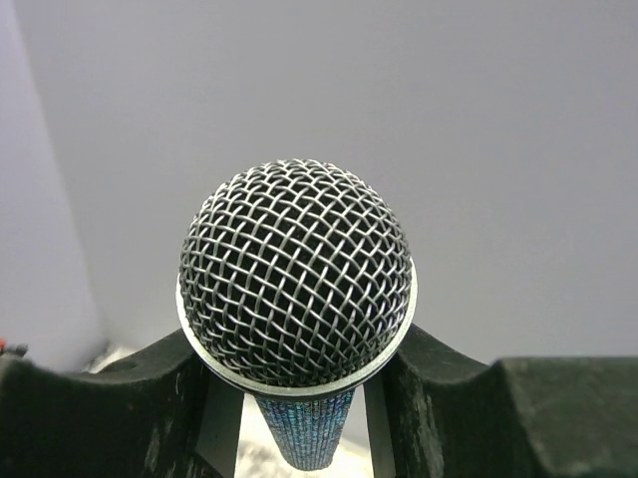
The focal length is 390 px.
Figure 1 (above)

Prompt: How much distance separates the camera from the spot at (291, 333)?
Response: 7 cm

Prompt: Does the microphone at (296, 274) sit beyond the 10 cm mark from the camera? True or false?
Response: false

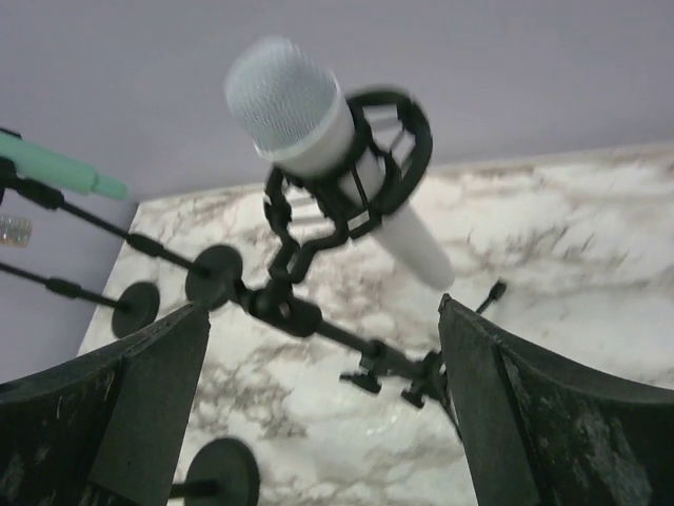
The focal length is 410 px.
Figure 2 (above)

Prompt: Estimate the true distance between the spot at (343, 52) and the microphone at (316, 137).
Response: 25 cm

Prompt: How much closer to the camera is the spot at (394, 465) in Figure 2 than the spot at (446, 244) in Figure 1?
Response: 8 cm

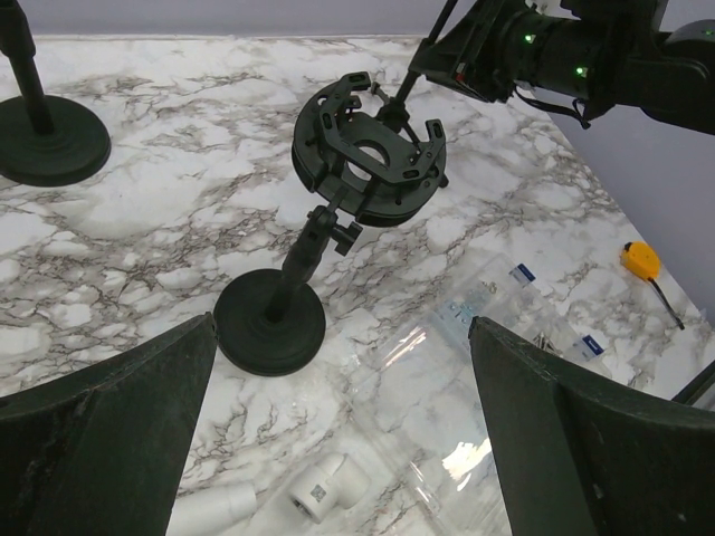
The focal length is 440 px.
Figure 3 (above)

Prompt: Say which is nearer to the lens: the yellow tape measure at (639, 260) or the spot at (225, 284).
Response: the spot at (225, 284)

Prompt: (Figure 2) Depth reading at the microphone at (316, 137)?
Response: 18 cm

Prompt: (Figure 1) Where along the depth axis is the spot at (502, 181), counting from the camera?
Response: 43 cm

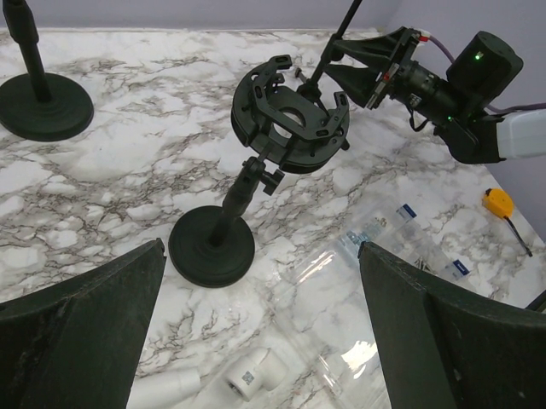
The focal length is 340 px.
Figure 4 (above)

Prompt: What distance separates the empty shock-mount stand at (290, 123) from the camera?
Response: 27 cm

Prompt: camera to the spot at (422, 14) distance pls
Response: 82 cm

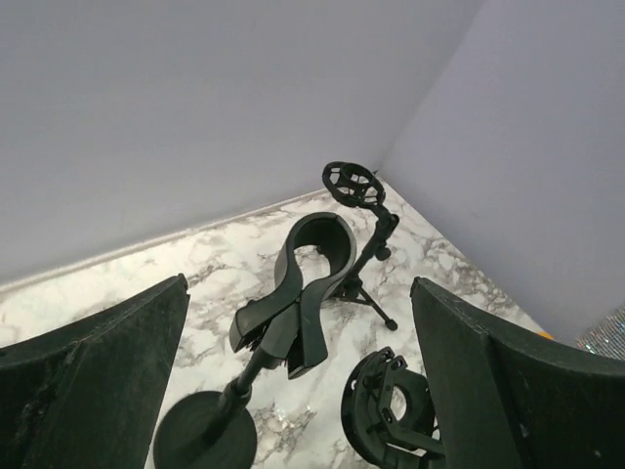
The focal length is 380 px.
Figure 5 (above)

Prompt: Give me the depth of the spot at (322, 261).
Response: 69 cm

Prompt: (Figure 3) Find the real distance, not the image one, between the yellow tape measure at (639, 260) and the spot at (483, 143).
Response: 31 cm

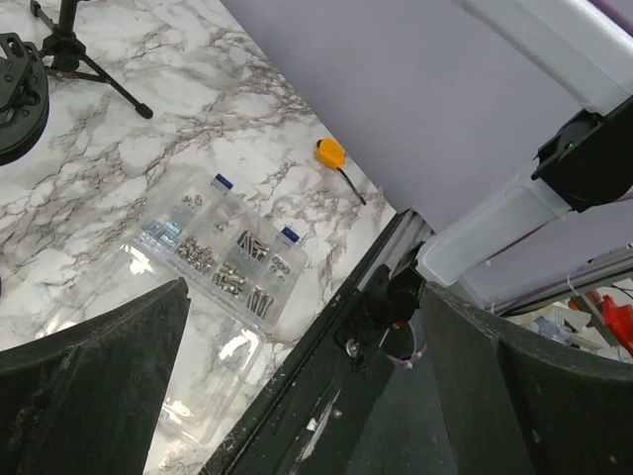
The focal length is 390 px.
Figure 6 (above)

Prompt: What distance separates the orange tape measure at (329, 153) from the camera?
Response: 74 cm

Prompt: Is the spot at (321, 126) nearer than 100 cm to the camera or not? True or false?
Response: true

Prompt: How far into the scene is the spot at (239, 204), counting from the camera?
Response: 57 cm

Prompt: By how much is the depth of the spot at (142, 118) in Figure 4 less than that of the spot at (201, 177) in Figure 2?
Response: 23 cm

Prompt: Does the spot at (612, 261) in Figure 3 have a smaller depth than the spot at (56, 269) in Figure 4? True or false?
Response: false

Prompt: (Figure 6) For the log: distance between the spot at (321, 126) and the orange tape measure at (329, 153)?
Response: 9 cm

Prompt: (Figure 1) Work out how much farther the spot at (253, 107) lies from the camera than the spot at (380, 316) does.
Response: 43 cm

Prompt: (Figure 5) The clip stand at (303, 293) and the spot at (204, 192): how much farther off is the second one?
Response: 38 cm

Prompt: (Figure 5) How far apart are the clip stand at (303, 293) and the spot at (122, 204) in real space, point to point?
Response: 38 cm

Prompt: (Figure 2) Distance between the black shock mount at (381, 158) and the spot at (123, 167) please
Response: 67 cm

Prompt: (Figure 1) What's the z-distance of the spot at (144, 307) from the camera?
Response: 78 cm

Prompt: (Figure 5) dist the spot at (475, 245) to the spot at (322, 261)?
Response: 42 cm

